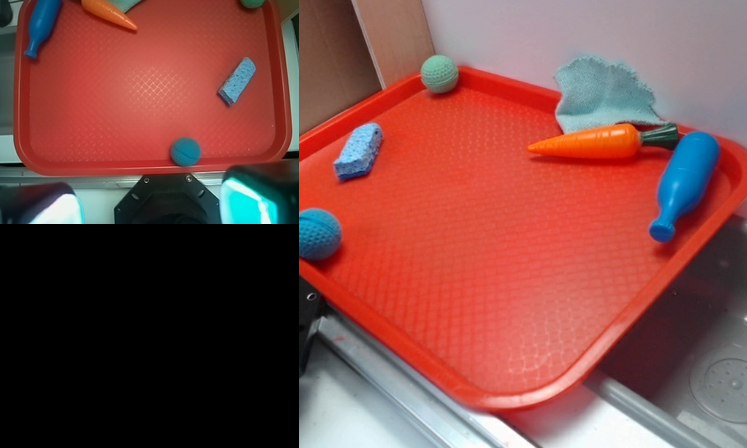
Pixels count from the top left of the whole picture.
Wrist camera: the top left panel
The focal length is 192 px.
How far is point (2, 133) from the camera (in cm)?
28.5
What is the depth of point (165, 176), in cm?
26.2
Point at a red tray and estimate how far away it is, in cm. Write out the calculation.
Position in the image: (152, 153)
Endpoints: (14, 80), (287, 80)
Span in pixels = 287 - 14 = 273 px
True span ~ 40.8 cm
Distance from the camera = focal length * true span / span in pixels = 192 * 40.8 / 273 = 28.7 cm
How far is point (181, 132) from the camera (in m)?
0.283
